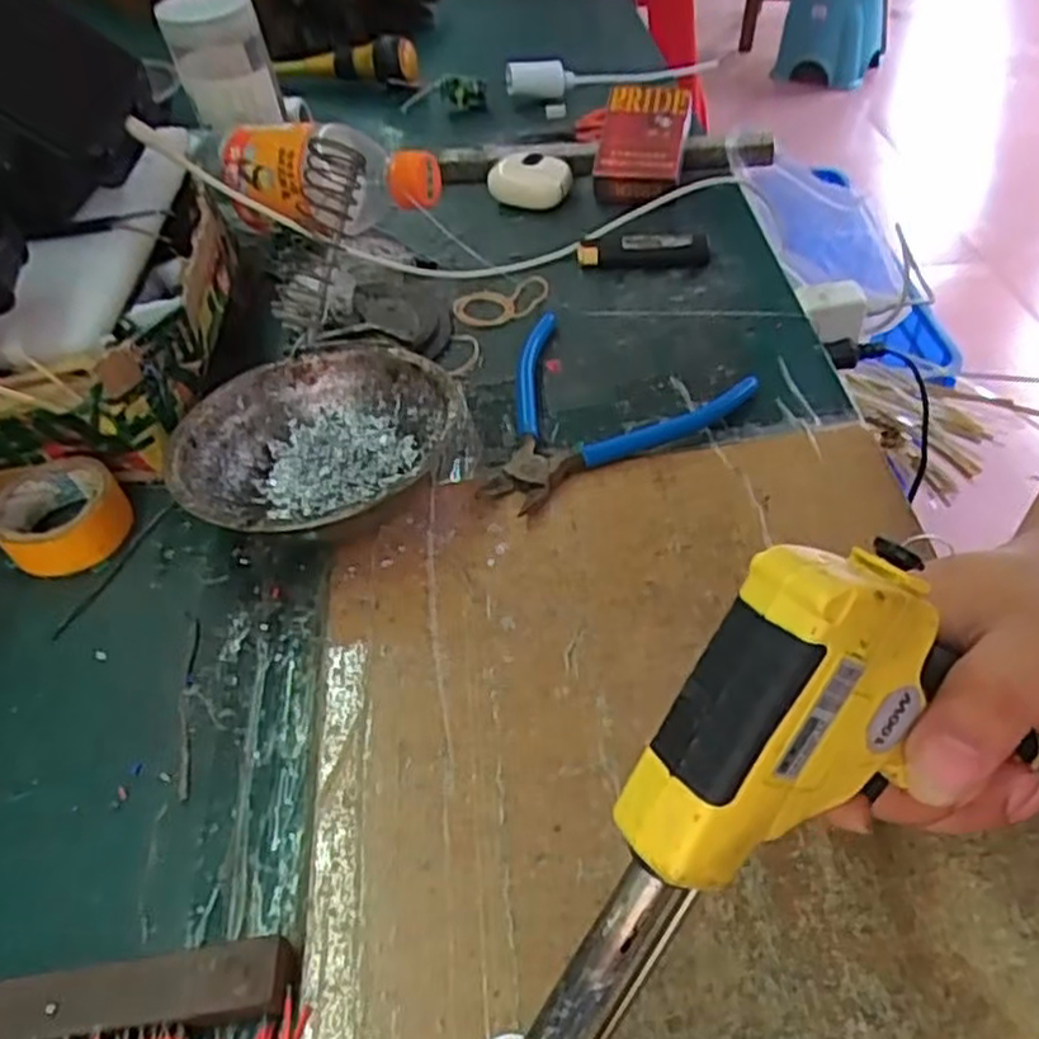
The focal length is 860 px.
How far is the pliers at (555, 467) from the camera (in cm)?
44.0
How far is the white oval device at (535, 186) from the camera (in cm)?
57.2
